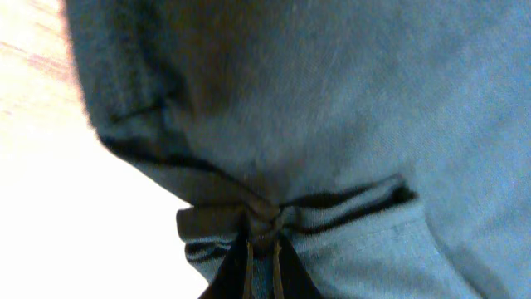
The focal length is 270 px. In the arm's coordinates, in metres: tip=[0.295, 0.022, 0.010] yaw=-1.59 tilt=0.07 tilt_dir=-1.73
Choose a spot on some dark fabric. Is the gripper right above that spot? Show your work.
Dark fabric: at (299, 99)
Spot straight below the gripper: (263, 238)
Gap right in the picture ≈ 0.013 m
Gap up in the picture ≈ 0.046 m
Picture right, in the arm's axes = (cos(yaw), sin(yaw)) = (cos(-1.59), sin(-1.59)) = (-0.019, -1.000)
Picture up, in the arm's axes = (-sin(yaw), cos(yaw)) = (1.000, -0.019)
Move = gap right · picture right + gap up · picture up = 0.013 · (-0.019, -1.000) + 0.046 · (1.000, -0.019) = (0.046, -0.014) m
Target = tip + move = (0.295, 0.022) + (0.046, -0.014) = (0.341, 0.008) m
Distance to move = √(0.046² + (-0.014)²) = 0.048 m
Lined up (within 0.02 m)? 0.048 ≥ 0.02, so no
